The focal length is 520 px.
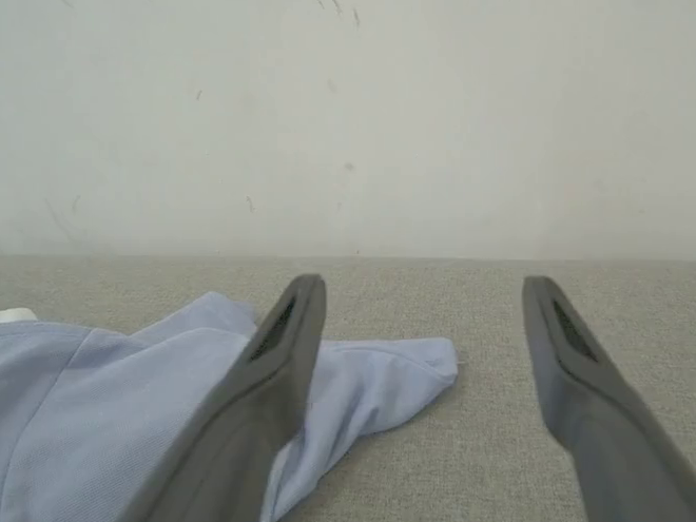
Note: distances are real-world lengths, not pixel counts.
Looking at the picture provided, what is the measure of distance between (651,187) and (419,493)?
1.364ft

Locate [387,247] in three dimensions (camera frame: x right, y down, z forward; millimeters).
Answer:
(46, -16, 614)

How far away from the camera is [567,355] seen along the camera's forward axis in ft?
0.273

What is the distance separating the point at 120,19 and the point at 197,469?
22.57 inches

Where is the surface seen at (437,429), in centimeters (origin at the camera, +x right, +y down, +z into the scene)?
(4.9, 9.3, 29.0)

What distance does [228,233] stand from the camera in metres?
0.654

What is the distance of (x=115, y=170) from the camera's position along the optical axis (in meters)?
0.641

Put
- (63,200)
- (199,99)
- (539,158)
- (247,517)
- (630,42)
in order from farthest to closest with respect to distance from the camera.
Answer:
(63,200), (199,99), (539,158), (630,42), (247,517)

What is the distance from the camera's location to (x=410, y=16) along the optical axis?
1.531 feet

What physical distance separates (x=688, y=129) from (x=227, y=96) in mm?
469

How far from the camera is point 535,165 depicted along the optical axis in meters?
0.519

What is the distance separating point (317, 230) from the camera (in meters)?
0.623

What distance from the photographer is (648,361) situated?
0.319 m

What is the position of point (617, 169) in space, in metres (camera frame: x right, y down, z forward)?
(0.277, -0.094, 0.500)

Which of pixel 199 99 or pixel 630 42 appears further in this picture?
pixel 199 99

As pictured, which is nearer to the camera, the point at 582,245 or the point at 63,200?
the point at 582,245

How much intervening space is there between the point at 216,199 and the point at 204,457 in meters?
0.579

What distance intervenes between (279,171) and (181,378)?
33.3cm

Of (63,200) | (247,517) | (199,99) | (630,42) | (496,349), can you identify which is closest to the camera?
(247,517)

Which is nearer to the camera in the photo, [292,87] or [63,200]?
[292,87]

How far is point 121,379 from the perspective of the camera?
299mm

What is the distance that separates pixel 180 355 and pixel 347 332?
4.40 inches

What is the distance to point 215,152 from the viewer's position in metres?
0.597
